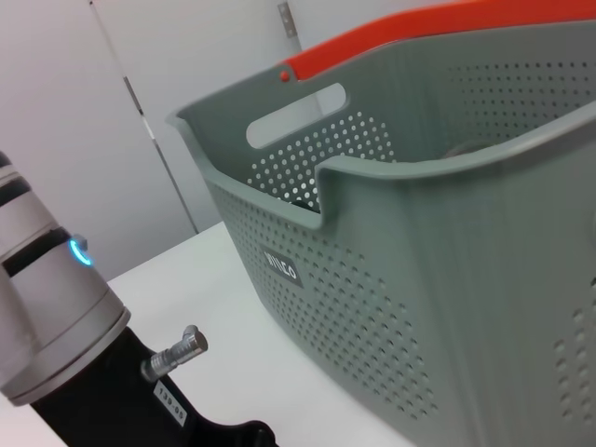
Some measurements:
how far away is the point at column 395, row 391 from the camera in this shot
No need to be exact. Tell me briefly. Close to 309 mm.
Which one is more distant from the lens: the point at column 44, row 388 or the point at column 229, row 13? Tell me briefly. It would be the point at column 229, row 13.
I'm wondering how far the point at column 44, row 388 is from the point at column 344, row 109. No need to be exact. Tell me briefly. Approximately 385 mm.
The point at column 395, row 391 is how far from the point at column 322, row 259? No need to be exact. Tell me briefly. ~83 mm
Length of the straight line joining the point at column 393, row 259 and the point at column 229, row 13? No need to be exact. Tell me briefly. Estimated: 615 mm.
